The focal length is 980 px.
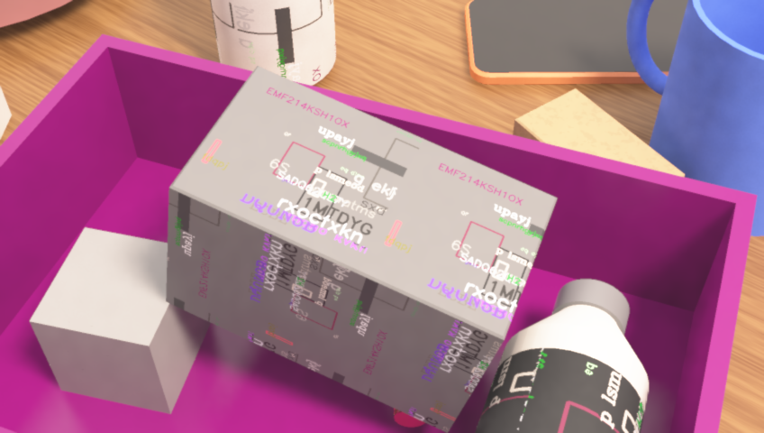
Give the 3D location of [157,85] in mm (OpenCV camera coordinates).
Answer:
(-106, -62, 462)

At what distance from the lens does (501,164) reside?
418mm

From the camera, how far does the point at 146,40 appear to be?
0.579m

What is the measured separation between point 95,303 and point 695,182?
0.243 metres

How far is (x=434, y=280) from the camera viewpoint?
1.056 ft

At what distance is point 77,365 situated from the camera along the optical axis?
1.298 ft

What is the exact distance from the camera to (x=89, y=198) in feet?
1.559

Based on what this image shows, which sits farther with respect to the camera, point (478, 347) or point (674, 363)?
point (674, 363)

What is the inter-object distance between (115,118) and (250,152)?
16.6cm

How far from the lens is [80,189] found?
46.5 centimetres

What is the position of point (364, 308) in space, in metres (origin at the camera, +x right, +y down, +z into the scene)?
(-0.006, 0.031, 0.332)

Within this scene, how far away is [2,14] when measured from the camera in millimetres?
573

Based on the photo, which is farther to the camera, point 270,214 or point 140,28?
point 140,28

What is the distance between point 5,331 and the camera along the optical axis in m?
0.436

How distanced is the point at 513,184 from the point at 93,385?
19.3 cm

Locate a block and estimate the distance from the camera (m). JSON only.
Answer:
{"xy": [117, 323], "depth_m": 0.378}

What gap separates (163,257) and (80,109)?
0.095 m

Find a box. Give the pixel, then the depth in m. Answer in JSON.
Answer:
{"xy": [351, 246], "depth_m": 0.323}
